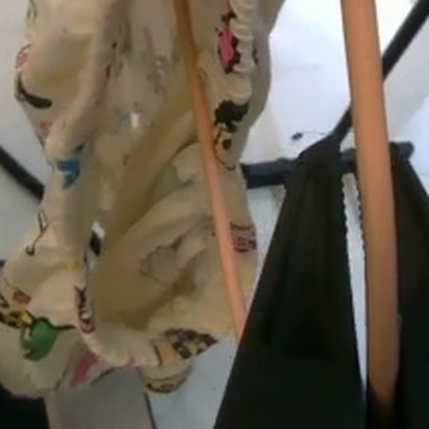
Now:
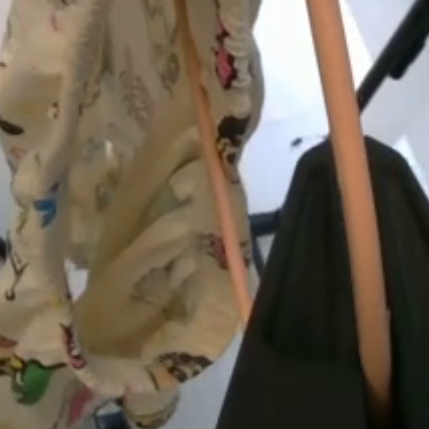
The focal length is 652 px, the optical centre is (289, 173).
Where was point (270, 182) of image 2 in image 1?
[307, 127]
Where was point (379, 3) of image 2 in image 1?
out of view
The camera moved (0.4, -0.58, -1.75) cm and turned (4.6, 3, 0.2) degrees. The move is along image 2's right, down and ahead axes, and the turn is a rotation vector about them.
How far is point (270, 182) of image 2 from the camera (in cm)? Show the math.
In image 1: (307, 127)
Lens distortion: small
Corrected for the turn = (307, 127) rotated by (-4.6, -3, -0.2) degrees = (273, 179)
Shift in x = 273 - 270 = 3 px, too small to triangulate
Estimated depth ≈ 135.5 cm
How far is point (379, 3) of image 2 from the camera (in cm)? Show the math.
In image 1: out of view, so can't triangulate
Estimated depth ≈ 181.9 cm
